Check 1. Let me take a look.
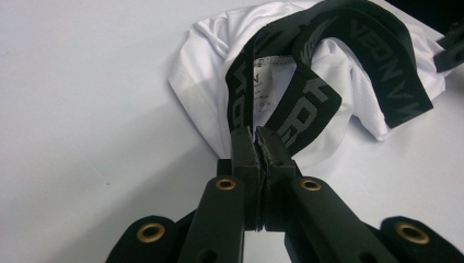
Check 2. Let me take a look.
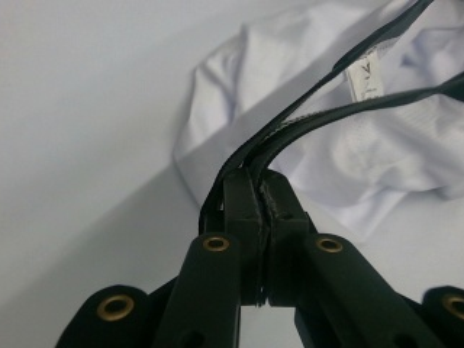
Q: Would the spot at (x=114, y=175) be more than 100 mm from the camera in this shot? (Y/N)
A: Y
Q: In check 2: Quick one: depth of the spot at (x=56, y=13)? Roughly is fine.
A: 228 mm
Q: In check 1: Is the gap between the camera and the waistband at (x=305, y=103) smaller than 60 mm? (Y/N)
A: N
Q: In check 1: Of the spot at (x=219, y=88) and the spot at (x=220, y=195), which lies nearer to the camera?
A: The spot at (x=220, y=195)
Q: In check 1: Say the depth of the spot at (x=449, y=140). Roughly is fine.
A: 256 mm
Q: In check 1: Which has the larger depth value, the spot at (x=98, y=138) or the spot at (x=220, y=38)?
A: The spot at (x=220, y=38)
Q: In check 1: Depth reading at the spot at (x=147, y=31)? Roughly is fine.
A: 217 mm
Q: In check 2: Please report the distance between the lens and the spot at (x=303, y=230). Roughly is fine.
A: 79 mm
